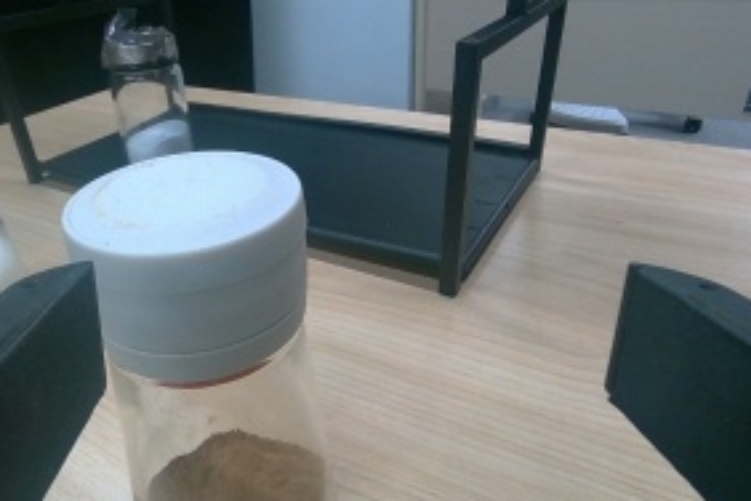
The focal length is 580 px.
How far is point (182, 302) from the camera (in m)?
0.121
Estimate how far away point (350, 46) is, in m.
1.941
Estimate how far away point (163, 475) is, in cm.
15.8
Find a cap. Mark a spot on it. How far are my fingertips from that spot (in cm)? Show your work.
Where the fingertips would meet: pixel (349, 282), depth ≈ 11.2 cm
Cap: pixel (185, 225), depth ≈ 12.3 cm
Forward = object depth - fingertip depth = 12.3 - 11.2 = 1.1 cm
Right of the fingertips ≈ -3.4 cm
Down from the fingertips ≈ -1.1 cm
Distance = √(forward² + right² + down²) = √(1.1² + (-3.4)² + (-1.1)²) = 3.7 cm
